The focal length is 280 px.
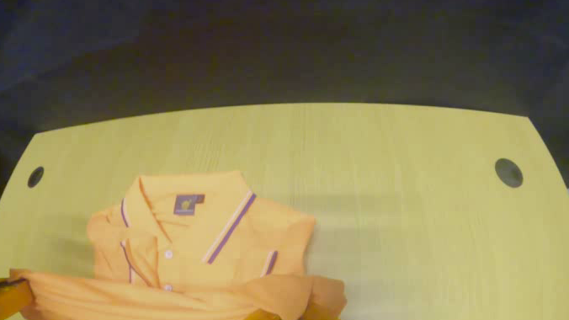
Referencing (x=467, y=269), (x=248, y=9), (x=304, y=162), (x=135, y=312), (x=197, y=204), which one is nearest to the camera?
(x=135, y=312)

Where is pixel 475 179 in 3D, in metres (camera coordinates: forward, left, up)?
(0.314, -0.274, -0.025)

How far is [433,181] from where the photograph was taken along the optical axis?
321 mm

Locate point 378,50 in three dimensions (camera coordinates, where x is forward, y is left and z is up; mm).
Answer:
(321, -124, 171)

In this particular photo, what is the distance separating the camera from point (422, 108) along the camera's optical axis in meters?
0.417

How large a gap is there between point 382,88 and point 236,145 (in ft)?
0.803

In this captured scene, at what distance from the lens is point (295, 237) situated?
26.2cm

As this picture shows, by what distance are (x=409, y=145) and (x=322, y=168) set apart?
0.140 m

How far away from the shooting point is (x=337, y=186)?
33.3 centimetres

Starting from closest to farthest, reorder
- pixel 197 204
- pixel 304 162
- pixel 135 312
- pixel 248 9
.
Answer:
1. pixel 135 312
2. pixel 248 9
3. pixel 197 204
4. pixel 304 162

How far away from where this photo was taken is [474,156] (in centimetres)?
34.1

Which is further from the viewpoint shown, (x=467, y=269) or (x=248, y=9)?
(x=248, y=9)

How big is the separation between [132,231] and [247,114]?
0.271 metres

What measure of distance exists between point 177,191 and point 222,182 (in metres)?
0.067

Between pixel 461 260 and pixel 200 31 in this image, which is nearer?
pixel 461 260

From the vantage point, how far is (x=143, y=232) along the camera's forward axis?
29.0cm

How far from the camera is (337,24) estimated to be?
290mm

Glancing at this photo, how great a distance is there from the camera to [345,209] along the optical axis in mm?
310

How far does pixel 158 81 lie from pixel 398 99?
389mm

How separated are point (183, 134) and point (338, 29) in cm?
29.7

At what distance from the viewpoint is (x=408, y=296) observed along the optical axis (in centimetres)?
22.7

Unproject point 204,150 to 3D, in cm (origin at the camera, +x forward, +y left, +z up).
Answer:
(39.5, 12.1, 1.8)

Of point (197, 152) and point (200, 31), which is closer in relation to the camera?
point (200, 31)
